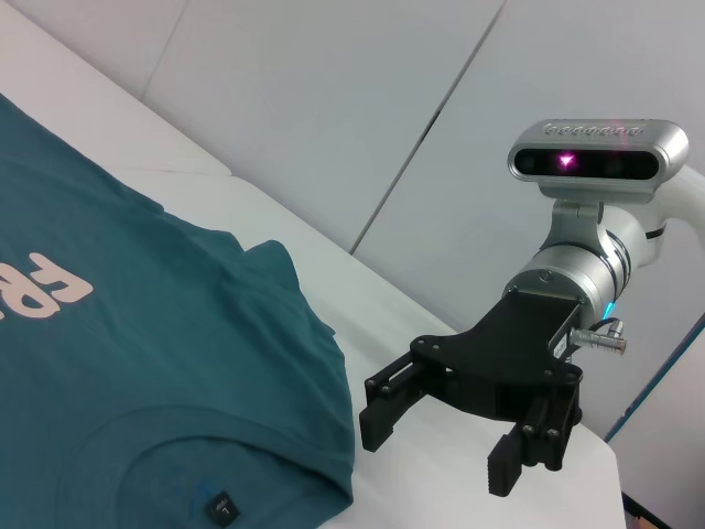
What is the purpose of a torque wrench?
A torque wrench is used to tighten a fastener to a specified torque.

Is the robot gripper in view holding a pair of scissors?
No, the gripper is not holding any scissors.

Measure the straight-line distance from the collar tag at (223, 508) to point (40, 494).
Approx. 86 mm.

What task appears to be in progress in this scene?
Handling or folding a shirt.

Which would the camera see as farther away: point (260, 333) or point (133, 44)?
Point (133, 44).

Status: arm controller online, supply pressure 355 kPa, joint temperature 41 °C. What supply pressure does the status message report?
The reported supply pressure is 355 kPa.

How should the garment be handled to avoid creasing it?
Grip the edges gently and smooth it flat.

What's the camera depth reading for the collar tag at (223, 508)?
Approx. 329 mm.

